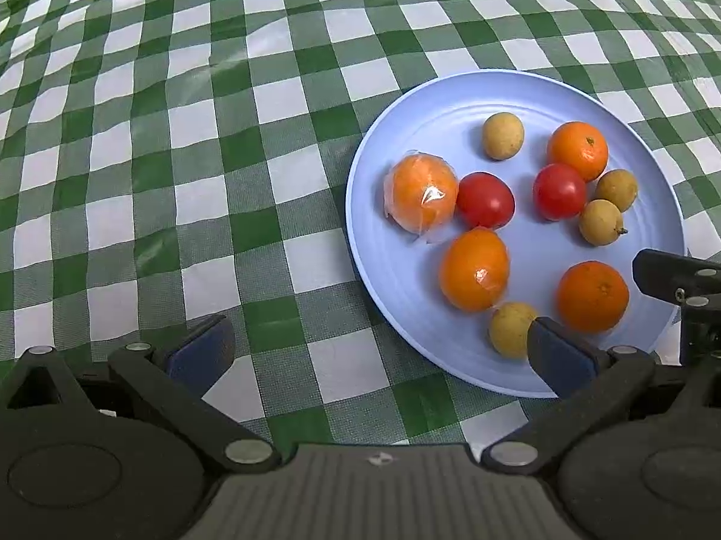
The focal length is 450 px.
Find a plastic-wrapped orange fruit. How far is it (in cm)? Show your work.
Location: (475, 267)
Edge pixels: (456, 306), (496, 233)
Span in pixels = √((496 - 456)² + (306 - 233)²) = 83 px
Physical span ≈ 4.0 cm
Depth = focal length · physical span / span in pixels = 450 · 4.0 / 83 = 21.7 cm
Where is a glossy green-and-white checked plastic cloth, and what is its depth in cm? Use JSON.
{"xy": [185, 5], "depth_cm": 32.1}
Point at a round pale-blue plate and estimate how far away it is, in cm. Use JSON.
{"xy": [438, 117], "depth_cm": 26.5}
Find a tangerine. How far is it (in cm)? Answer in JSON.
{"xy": [593, 292], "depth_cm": 19.8}
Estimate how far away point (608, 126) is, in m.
0.26
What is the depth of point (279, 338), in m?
0.21
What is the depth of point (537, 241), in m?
0.24
